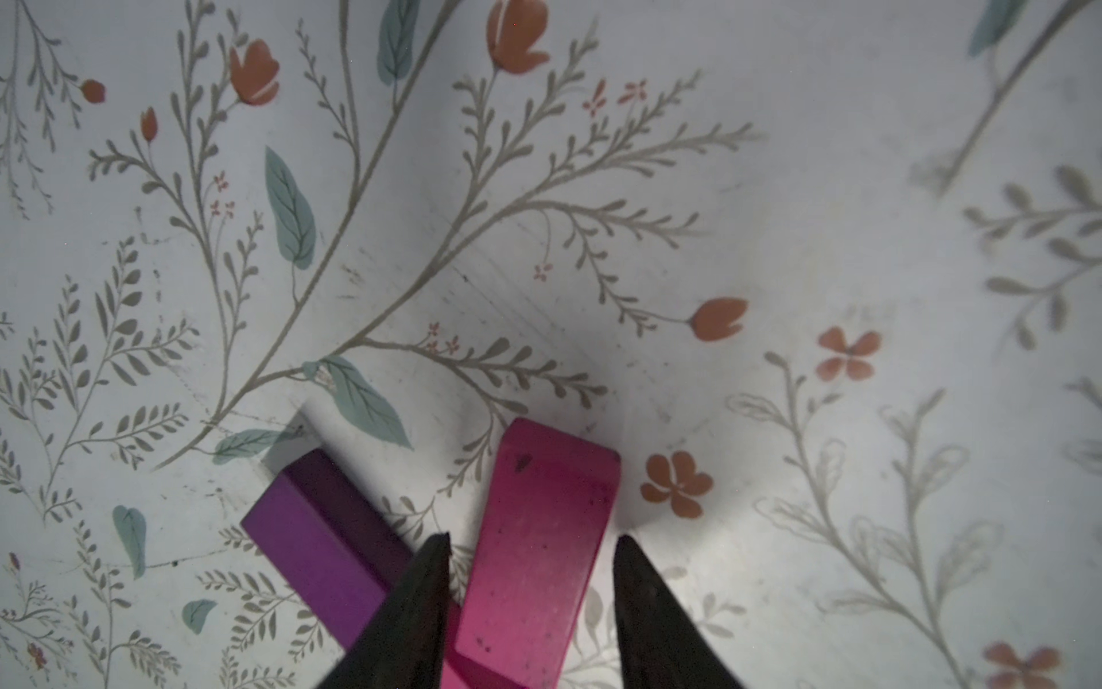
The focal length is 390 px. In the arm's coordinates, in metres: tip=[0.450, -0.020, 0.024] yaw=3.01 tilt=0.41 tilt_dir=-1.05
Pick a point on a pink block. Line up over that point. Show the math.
Pink block: at (547, 488)
Going straight down, the gripper lands at: (536, 558)
Offset right in the picture ~ 0.004 m
Offset up in the picture ~ 0.019 m
Picture right, in the arm's axes = (cos(yaw), sin(yaw)) = (cos(3.01), sin(3.01)) = (-0.991, 0.131)
Picture up, in the arm's axes = (-sin(yaw), cos(yaw)) = (-0.131, -0.991)
Move = offset right * picture right + offset up * picture up = 0.004 * (-0.991, 0.131) + 0.019 * (-0.131, -0.991) = (-0.006, -0.018) m
Goal = tip + move = (0.450, -0.020) + (-0.006, -0.018) = (0.444, -0.038) m
Distance to move = sqrt((-0.006)**2 + (-0.018)**2) = 0.019 m
Lined up to begin with (within 0.02 m)? 0.019 < 0.02, so yes
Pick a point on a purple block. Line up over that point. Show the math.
Purple block: at (310, 523)
Going straight down, the gripper lands at: (536, 558)
Offset right in the picture ~ -0.066 m
Offset up in the picture ~ -0.002 m
Picture right, in the arm's axes = (cos(yaw), sin(yaw)) = (cos(3.01), sin(3.01)) = (-0.991, 0.131)
Picture up, in the arm's axes = (-sin(yaw), cos(yaw)) = (-0.131, -0.991)
Move = offset right * picture right + offset up * picture up = -0.066 * (-0.991, 0.131) + (-0.002) * (-0.131, -0.991) = (0.066, -0.007) m
Goal = tip + move = (0.450, -0.020) + (0.066, -0.007) = (0.516, -0.027) m
Distance to move = sqrt(0.066**2 + (-0.007)**2) = 0.066 m
Lined up to begin with (within 0.02 m)? 0.066 >= 0.02, so no
